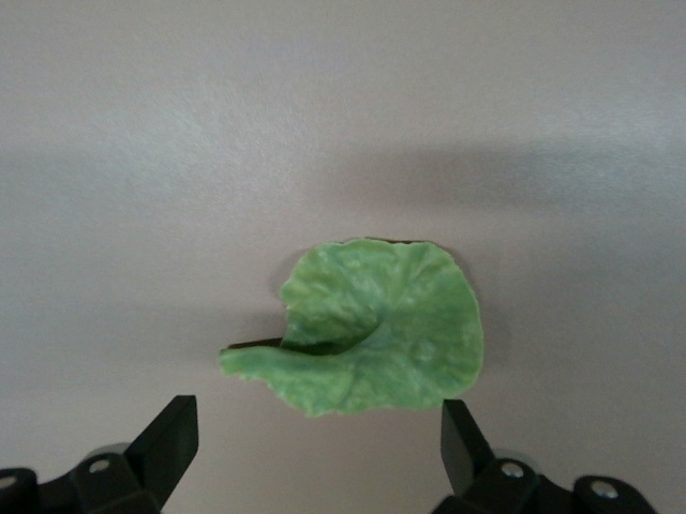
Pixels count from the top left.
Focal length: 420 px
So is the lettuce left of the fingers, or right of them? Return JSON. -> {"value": "right"}
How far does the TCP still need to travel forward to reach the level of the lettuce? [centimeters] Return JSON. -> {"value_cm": 7.0}
